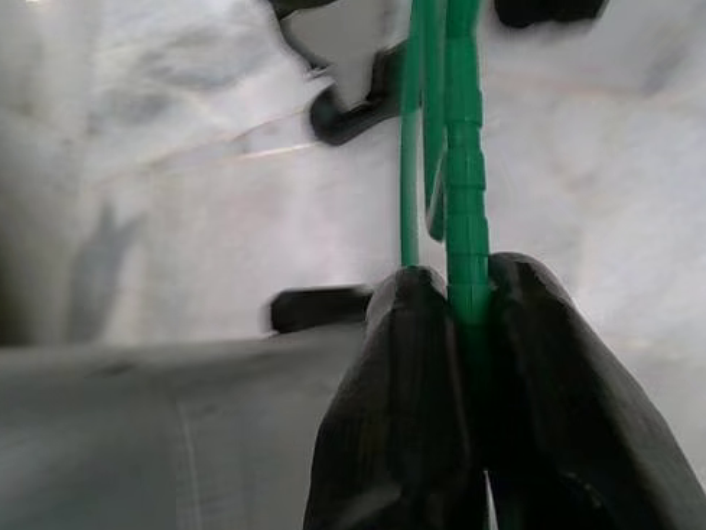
Q: Determine whether the spot at (x=57, y=113) is located at a distance greater than 40 centimetres from the camera.
A: Yep
Q: Compute the norm of the vector from the spot at (x=57, y=113) to the spot at (x=579, y=325). Measure in cm. Roughly is fine. Number only.
A: 99
Q: Let me know the depth of the spot at (x=504, y=276). Measure in cm. Roughly is fine. Number only.
A: 8
